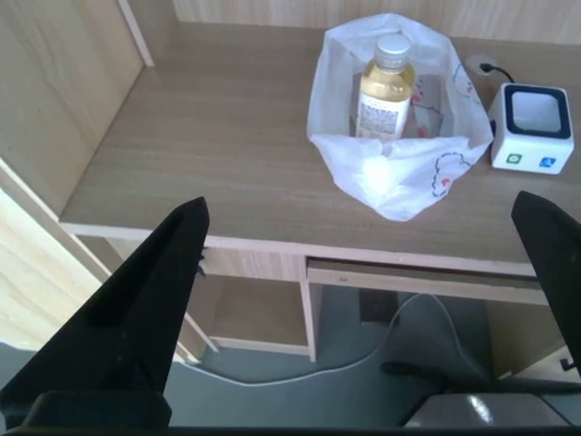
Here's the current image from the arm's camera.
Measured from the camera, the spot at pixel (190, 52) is 29.5 inches away.
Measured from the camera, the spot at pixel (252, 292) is 45.1 inches away.
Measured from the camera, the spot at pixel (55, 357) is 3.0 inches away.
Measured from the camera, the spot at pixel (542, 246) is 4.3 inches away.
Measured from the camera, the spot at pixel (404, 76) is 17.8 inches away.
